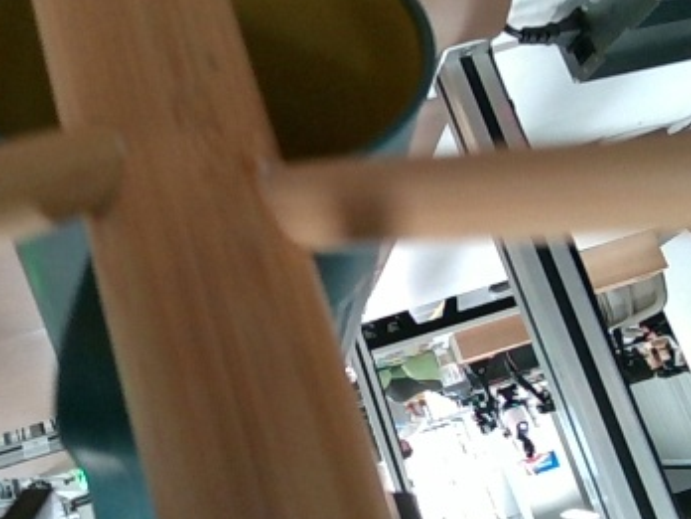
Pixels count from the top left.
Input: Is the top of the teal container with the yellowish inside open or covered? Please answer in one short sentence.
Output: Its top is open, with no lid on it.
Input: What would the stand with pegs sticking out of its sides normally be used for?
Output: Hanging mugs or cups
Input: What is the depth value of the post @ [197, 295]? (in mm) No need to be exact.
Output: Roughly 80 mm from the viewpoint.
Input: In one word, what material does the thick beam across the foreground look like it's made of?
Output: Wood
Input: does the point at [40, 46] exceed 200 mm in distance from the camera
Output: no
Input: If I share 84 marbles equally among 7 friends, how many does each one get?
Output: 12 marbles each
